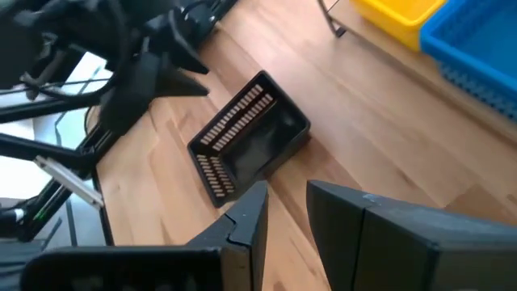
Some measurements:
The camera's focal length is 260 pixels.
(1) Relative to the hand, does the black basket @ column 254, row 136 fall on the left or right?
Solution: Looks like left.
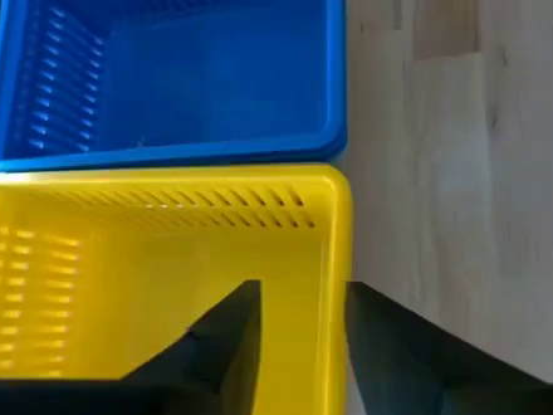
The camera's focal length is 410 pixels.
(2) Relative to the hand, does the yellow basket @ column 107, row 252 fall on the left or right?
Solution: Looks like left.
